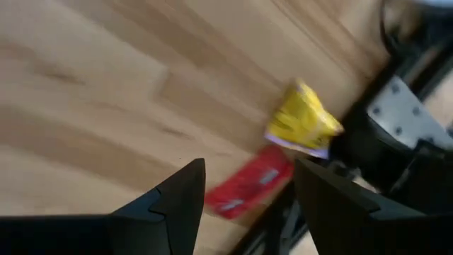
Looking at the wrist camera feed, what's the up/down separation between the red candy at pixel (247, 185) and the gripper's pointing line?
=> Down by 116 mm.
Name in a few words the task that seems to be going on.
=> Picking up small wrapped items
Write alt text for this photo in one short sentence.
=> A blurry wrist-camera view shows a dark gripper near a red packet and a yellow packet on a wooden surface.
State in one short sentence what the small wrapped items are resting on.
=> The small wrapped items are resting on a light wooden surface.
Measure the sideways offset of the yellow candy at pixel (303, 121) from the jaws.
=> Right by 67 mm.
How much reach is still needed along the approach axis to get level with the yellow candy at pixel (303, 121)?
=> 140 mm.
